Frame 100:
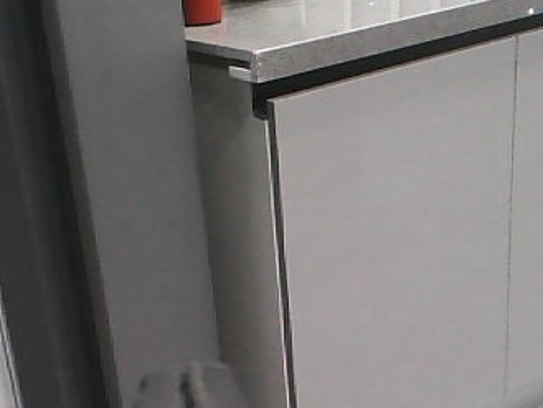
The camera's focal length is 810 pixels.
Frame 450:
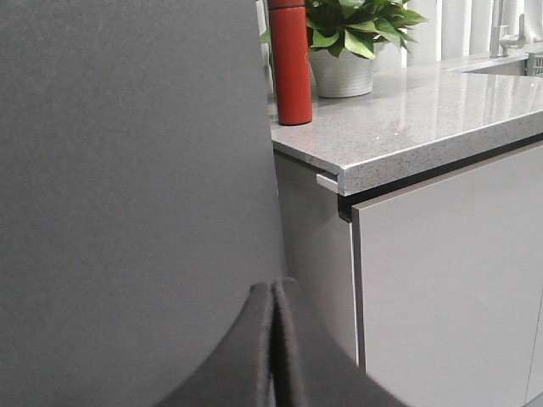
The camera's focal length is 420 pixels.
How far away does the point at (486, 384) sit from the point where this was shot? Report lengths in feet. 3 ft from the camera.
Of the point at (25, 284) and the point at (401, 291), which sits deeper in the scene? The point at (401, 291) is further.
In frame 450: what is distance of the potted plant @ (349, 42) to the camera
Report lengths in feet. The camera is 3 ft from the potted plant @ (349, 42).
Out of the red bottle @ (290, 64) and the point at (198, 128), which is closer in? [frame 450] the point at (198, 128)
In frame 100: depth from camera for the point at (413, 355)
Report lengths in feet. It's about 5 ft away.
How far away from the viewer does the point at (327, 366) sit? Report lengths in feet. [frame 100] Depth: 4 ft.
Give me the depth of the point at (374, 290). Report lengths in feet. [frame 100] Approximately 5 ft.
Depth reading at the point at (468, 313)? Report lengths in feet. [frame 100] The depth is 5 ft.
